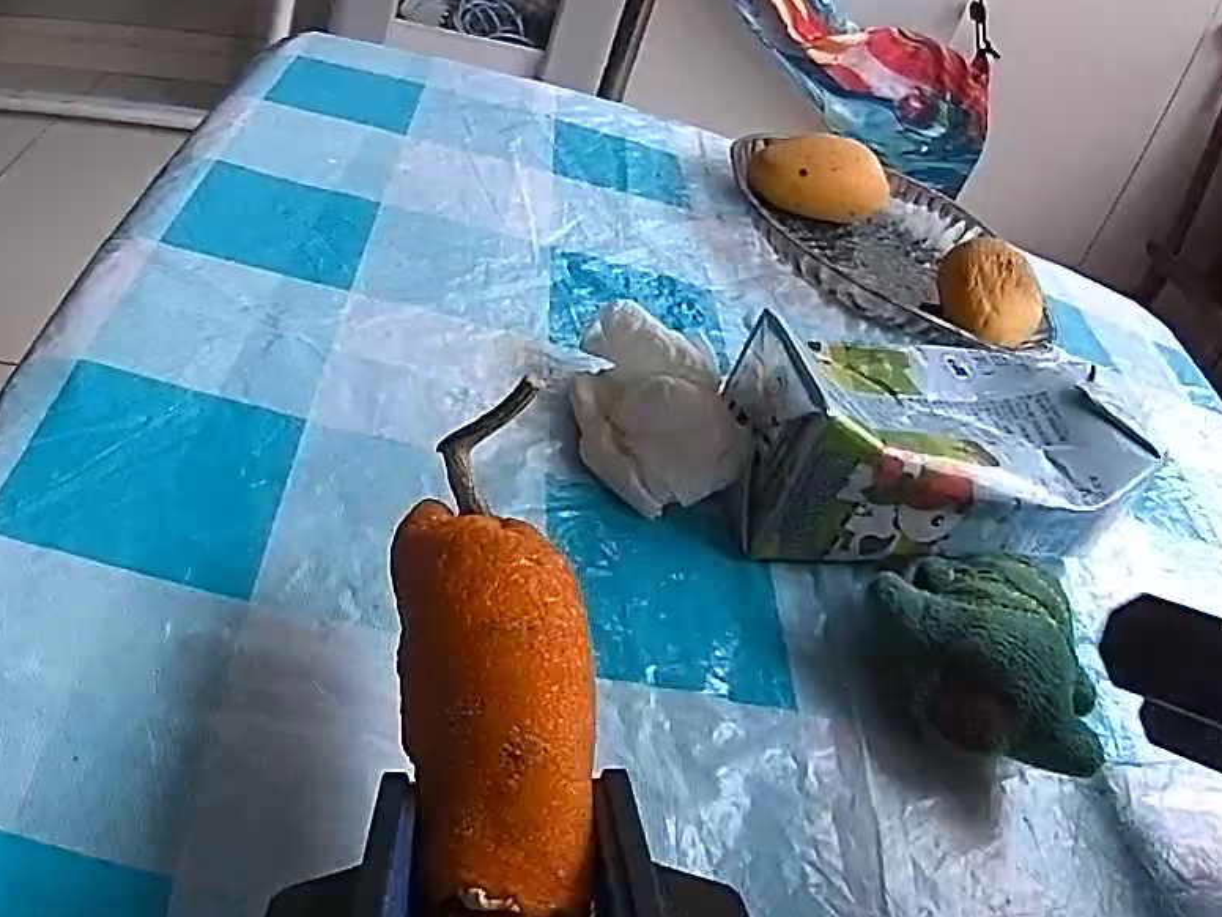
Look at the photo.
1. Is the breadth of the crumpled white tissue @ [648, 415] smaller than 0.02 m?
No
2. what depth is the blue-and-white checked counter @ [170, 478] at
That's 18.9 cm.
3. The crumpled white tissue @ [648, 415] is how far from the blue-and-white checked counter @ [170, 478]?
roughly 10.7 cm
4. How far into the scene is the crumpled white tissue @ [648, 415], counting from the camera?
About 22.0 cm from the camera.
